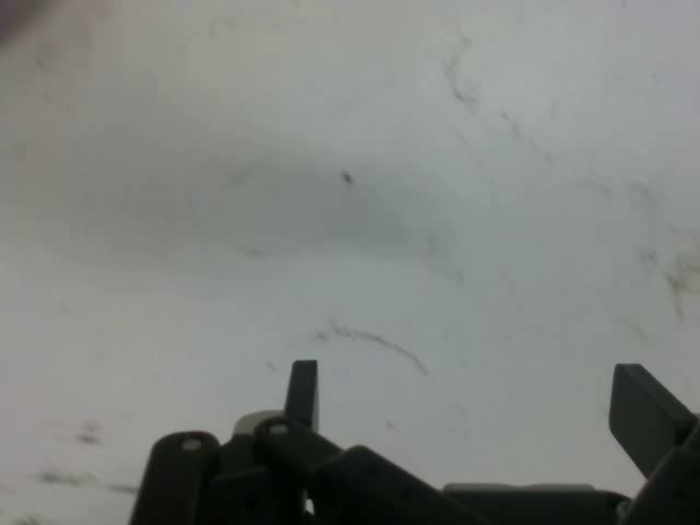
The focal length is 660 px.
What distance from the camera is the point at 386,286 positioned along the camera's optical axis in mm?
312

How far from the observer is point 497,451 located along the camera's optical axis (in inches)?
12.35

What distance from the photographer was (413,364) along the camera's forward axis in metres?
0.31

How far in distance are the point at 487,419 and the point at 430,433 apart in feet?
0.09

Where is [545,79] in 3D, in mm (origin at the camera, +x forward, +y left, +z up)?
(326, -95, 89)

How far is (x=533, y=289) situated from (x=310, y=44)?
158mm

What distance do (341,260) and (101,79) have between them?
0.14 m

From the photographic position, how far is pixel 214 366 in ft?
0.99

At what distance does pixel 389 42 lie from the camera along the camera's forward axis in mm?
318

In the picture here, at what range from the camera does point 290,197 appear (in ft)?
1.01

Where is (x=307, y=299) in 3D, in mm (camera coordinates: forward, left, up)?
(307, 20, -17)

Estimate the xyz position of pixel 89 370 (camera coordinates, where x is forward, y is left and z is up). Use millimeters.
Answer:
(296, 116, -48)

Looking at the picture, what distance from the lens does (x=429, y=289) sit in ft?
1.03

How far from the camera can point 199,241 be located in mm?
304

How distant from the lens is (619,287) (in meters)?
0.32

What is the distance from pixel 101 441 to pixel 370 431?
0.12 meters

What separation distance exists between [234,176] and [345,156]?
0.05 metres
